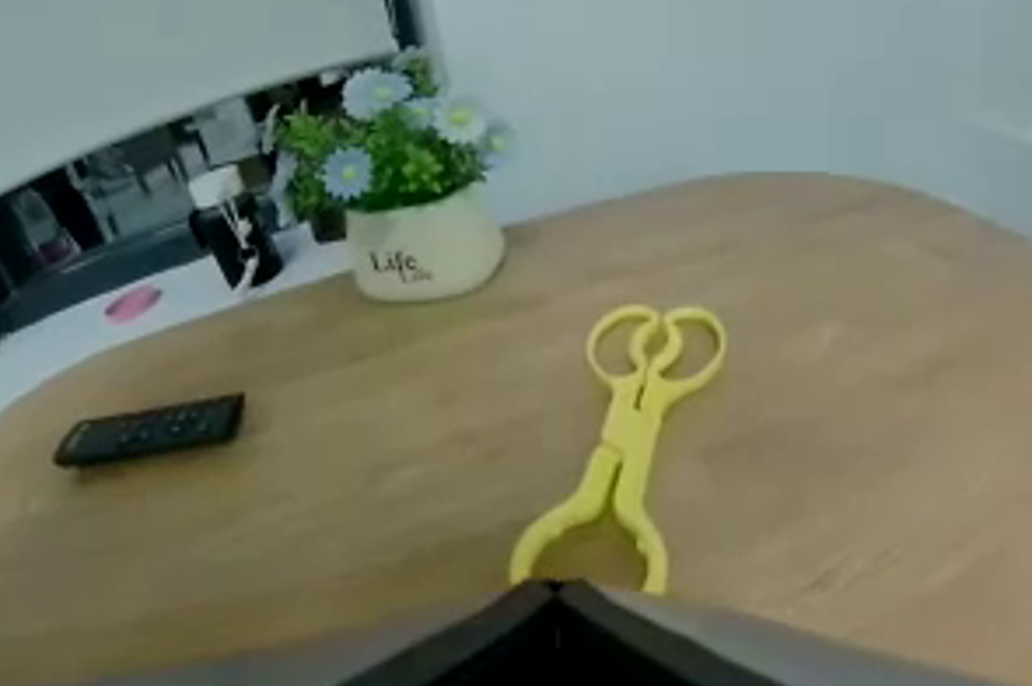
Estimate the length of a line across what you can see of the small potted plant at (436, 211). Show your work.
Real span ≈ 16.9 cm
Edge pixels: (339, 99), (490, 273)
Span in pixels = √((490 - 339)² + (273 - 99)²) = 230 px
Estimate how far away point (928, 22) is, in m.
0.684
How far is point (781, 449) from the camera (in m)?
0.236
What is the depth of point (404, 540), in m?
0.227
